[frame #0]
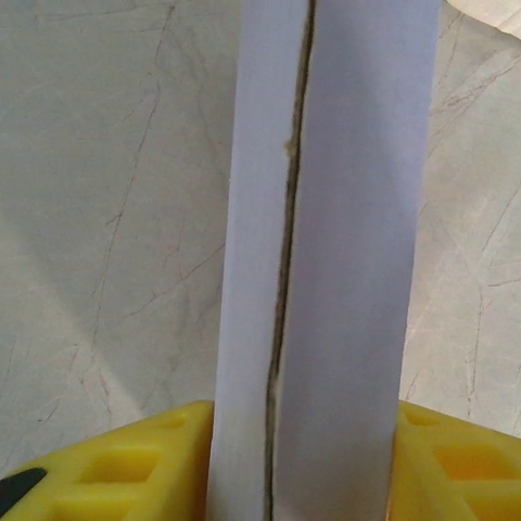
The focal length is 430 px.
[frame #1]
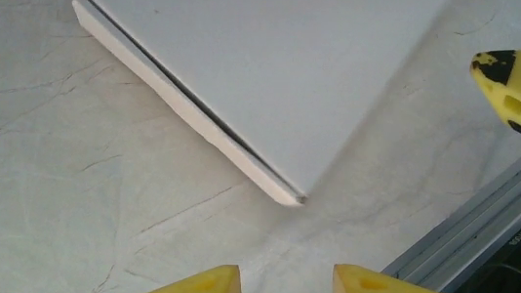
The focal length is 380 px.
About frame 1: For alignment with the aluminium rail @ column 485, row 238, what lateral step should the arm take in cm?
15.4 to the right
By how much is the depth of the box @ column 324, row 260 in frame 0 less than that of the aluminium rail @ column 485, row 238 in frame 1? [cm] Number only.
22.5
